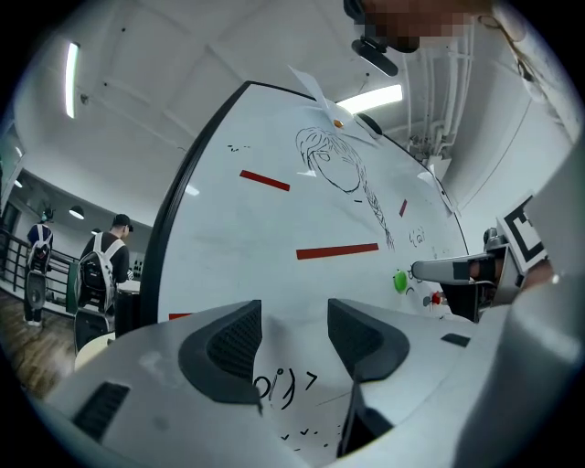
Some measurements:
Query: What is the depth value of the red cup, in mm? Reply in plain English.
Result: I'd need a view that shows the red cup, and this one doesn't.
Query: Find a green magnet and give the pixel.
Result: x=399, y=281
Query: Depth to the spot at x=414, y=232, please. Report lengths in mm. Reply in plain English.
Result: About 244 millimetres from the camera.
